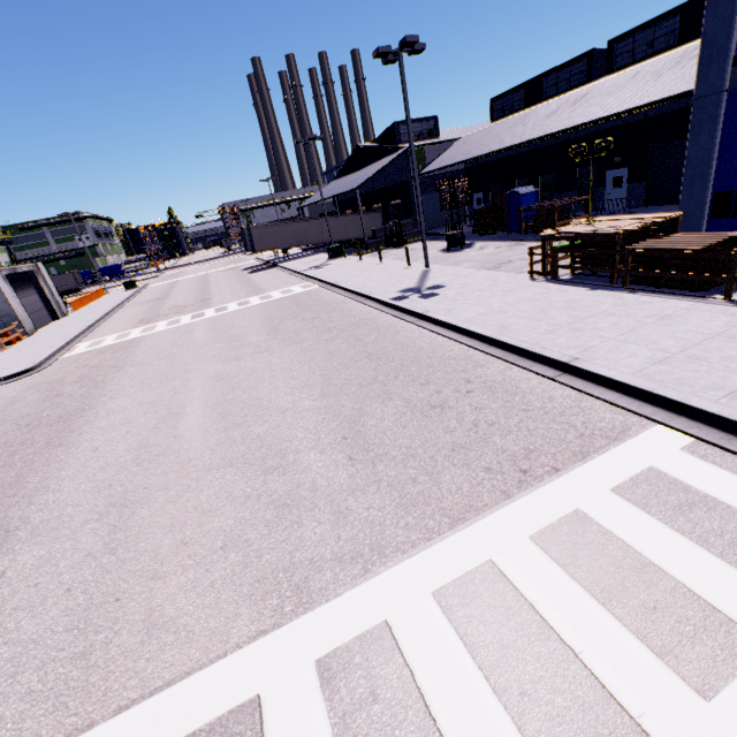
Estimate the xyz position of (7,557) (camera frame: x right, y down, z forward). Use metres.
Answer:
(-5.96, 3.13, 6.08)

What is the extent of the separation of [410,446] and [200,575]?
3738 mm

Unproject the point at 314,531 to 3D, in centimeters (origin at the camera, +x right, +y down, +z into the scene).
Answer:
(-77, 235, 531)

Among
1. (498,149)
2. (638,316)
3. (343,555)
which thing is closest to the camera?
(343,555)

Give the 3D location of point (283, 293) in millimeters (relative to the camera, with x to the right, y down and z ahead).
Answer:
(-5495, -4897, 23922)

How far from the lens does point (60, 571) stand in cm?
557

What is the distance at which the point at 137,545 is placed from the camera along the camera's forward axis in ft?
18.9

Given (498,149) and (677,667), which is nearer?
(677,667)

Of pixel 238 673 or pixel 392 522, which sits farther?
pixel 392 522

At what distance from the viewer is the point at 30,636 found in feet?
15.3

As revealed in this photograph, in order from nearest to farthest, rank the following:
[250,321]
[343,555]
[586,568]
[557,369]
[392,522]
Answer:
[586,568] → [343,555] → [392,522] → [557,369] → [250,321]

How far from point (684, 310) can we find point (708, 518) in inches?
267

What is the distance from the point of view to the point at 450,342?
10.8 m

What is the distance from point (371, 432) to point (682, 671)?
16.8 feet

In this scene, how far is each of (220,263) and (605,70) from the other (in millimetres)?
56561

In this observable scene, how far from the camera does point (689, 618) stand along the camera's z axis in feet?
11.3

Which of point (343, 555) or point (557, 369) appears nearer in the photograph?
point (343, 555)

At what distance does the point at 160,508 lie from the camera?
6465mm

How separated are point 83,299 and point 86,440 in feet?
127

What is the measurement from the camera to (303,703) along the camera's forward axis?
3455mm

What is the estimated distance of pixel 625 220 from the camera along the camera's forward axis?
12453 mm

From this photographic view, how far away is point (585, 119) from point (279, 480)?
24.0m

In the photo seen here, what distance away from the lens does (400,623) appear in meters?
3.93
